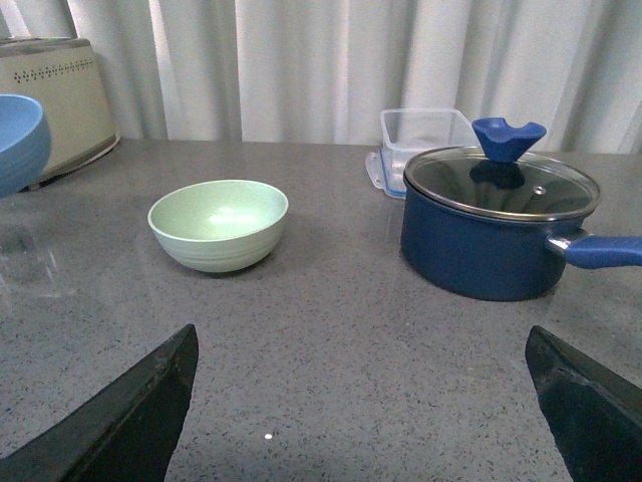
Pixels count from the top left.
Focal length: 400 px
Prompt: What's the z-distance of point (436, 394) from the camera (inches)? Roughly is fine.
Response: Its depth is about 11 in.

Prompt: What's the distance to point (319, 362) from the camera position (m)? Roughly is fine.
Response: Estimated at 0.29 m.

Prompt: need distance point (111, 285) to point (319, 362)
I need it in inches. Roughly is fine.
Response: It's about 9 in.

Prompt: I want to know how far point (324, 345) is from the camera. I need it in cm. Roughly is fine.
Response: About 31 cm.

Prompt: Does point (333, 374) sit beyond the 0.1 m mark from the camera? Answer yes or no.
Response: Yes

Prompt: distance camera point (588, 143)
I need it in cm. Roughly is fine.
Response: Looks like 75 cm.

